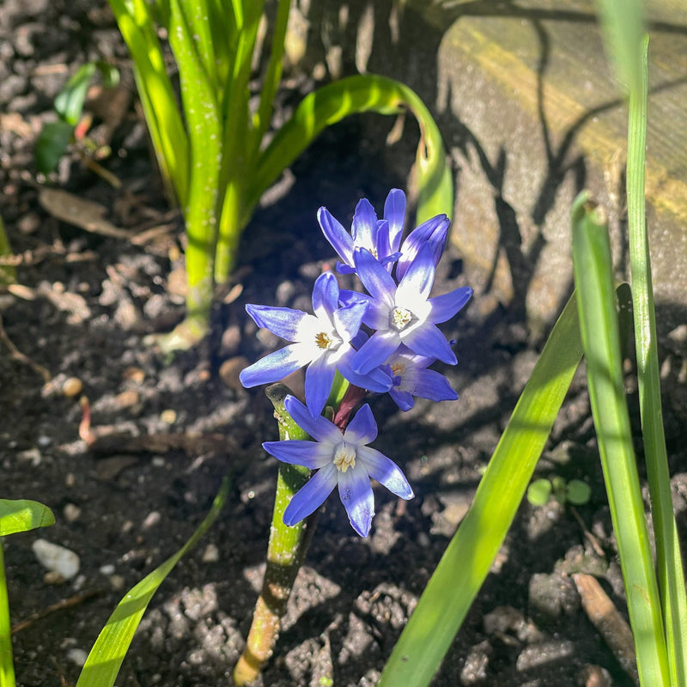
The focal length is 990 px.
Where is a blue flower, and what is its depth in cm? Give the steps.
Location: (338, 466)
Endpoints: (285, 404), (410, 497)
Apparent size = √((410 − 285)² + (497 − 404)²) = 156 px
Actual size ≈ 3.8 cm
Depth = focal length × actual size / apparent size = 990 × 3.8 / 156 = 24.1 cm
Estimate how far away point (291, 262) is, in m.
0.426
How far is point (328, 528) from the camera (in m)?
0.349
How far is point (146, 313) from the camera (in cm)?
41.0
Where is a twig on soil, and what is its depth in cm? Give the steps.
Location: (56, 608)
Endpoints: (10, 629), (103, 589)
Apparent size = √((103 − 10)² + (629 − 589)²) = 101 px
Actual size ≈ 3.3 cm
Depth = focal length × actual size / apparent size = 990 × 3.3 / 101 = 32.3 cm
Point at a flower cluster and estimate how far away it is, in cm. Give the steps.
Location: (361, 351)
Endpoints: (297, 521), (403, 194)
Apparent size = √((403 − 297)² + (521 − 194)²) = 344 px
Actual size ≈ 8.3 cm
Depth = focal length × actual size / apparent size = 990 × 8.3 / 344 = 23.9 cm
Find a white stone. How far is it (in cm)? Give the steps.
Location: (57, 558)
Endpoints: (33, 544), (78, 571)
Apparent size = √((78 − 33)² + (571 − 544)²) = 52 px
Actual size ≈ 1.8 cm
Depth = focal length × actual size / apparent size = 990 × 1.8 / 52 = 34.3 cm
